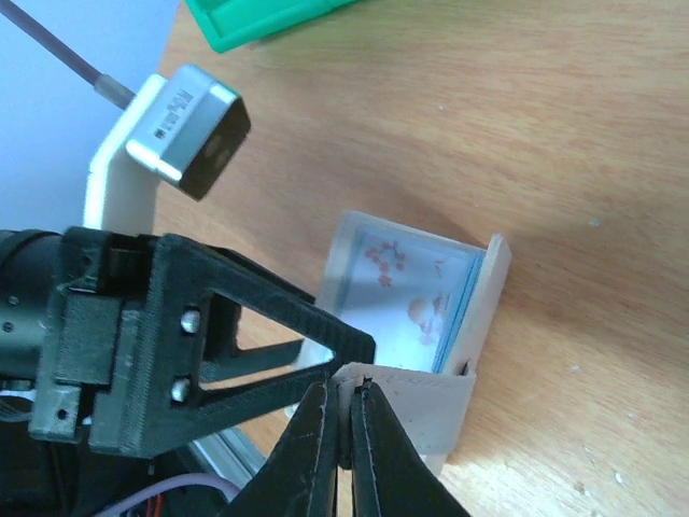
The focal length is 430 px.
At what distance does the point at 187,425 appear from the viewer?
12.7 cm

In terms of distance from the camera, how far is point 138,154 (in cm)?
15.2

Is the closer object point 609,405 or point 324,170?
point 609,405

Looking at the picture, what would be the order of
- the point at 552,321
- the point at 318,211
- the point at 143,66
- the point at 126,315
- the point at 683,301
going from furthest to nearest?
1. the point at 143,66
2. the point at 318,211
3. the point at 552,321
4. the point at 683,301
5. the point at 126,315

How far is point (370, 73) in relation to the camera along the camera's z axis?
0.262 m

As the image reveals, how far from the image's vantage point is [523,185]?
0.194m

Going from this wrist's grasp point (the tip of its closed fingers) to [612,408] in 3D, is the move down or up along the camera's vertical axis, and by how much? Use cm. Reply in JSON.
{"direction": "down", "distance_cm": 2.5}

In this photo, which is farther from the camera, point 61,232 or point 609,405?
point 61,232

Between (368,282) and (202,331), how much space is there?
85 millimetres

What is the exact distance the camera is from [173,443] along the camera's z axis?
4.94 inches

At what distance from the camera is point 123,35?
47.5 centimetres

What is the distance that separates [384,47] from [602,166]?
14.8 centimetres

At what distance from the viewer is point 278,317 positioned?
138 millimetres

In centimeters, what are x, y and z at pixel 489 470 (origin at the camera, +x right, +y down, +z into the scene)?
(6.5, 9.5, 18.6)

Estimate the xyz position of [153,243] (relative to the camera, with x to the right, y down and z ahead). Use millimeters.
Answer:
(-71, -4, 159)

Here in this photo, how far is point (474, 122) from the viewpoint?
214mm

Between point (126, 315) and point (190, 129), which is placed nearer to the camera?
point (126, 315)

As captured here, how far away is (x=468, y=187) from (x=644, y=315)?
0.092 meters

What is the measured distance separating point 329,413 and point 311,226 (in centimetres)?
20.2

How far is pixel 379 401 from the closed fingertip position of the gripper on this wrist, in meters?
0.017

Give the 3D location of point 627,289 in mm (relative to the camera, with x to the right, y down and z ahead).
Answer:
(112, 13, 164)

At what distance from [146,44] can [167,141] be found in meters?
0.432

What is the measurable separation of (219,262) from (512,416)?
14.1 cm

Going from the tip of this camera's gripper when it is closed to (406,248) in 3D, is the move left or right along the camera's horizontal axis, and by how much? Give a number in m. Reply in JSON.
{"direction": "right", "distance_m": 0.029}

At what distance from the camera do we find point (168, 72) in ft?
1.434

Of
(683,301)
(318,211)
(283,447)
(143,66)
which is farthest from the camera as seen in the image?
(143,66)

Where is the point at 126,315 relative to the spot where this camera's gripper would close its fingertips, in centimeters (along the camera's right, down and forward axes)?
(-6.4, -1.6, 2.9)
